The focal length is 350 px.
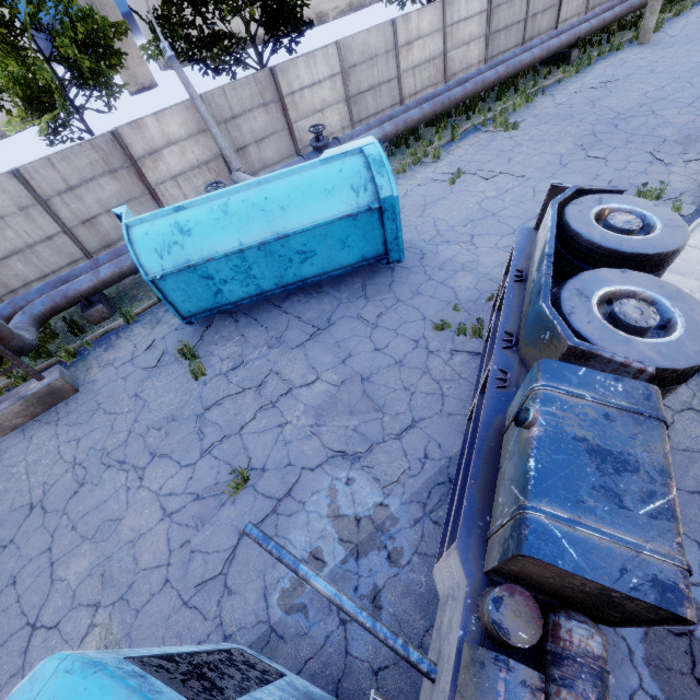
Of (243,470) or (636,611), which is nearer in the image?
(636,611)

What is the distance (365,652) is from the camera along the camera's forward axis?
4090mm

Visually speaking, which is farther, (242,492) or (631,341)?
(242,492)

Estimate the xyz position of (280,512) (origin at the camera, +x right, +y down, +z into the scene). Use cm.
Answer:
(-108, 252, 542)

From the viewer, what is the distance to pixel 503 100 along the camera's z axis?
1531 centimetres

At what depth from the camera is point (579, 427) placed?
2240mm

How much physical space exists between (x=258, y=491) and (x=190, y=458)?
1660mm

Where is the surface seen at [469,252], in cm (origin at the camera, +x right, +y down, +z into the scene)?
(301, -246, 880)

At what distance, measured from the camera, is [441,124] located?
48.9ft

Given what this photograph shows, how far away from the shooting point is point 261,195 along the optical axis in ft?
24.1

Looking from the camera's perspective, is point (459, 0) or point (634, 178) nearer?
point (634, 178)

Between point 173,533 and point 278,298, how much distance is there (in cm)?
567

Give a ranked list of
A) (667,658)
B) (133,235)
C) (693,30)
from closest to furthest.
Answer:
(667,658) < (133,235) < (693,30)

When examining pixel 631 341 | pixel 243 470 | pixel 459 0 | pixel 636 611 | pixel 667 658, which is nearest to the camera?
pixel 636 611

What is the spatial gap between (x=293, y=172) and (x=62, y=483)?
25.4ft

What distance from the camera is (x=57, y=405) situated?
8336 mm

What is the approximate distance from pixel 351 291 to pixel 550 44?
55.3 feet

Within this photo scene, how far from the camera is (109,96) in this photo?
13773 millimetres

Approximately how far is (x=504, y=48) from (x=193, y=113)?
16.5 meters

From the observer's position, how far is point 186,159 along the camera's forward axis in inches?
482

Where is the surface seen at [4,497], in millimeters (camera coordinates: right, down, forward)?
(-6724, 2867, 6820)

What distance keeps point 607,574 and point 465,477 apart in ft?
6.03

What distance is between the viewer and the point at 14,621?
5195 mm
